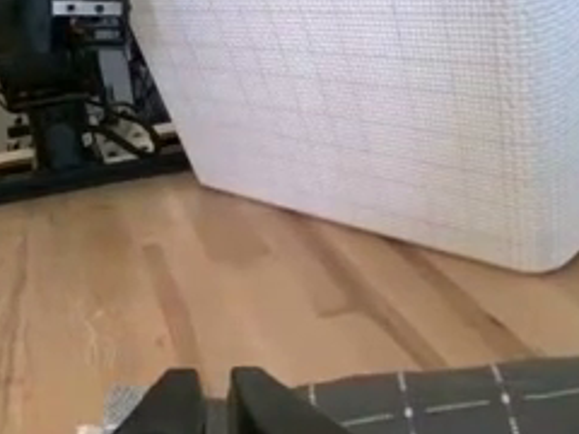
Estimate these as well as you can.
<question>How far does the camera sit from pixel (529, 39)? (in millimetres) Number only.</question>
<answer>423</answer>
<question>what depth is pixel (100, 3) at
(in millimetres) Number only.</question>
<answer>561</answer>
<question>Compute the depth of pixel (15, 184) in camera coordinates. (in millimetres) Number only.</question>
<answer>701</answer>
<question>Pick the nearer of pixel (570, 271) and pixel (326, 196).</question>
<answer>pixel (570, 271)</answer>
